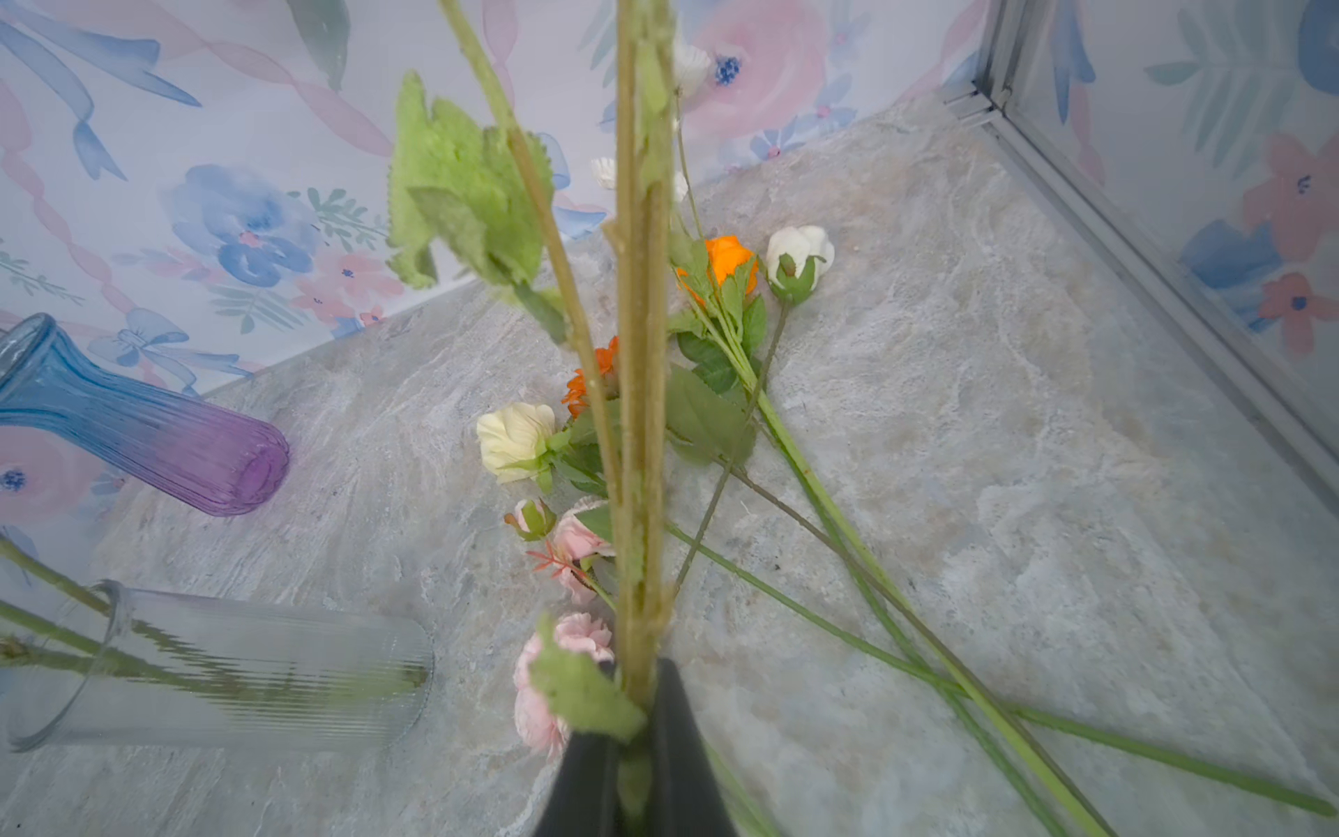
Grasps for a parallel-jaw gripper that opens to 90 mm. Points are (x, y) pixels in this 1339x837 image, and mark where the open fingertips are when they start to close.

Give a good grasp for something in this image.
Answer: [[909, 645], [940, 616]]

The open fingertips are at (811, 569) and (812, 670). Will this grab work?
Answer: Yes

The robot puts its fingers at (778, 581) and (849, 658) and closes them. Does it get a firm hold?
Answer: No

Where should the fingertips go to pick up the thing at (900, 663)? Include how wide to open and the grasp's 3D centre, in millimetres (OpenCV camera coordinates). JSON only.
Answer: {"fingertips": [[810, 644], [826, 601]], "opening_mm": 26, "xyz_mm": [114, 118, 288]}

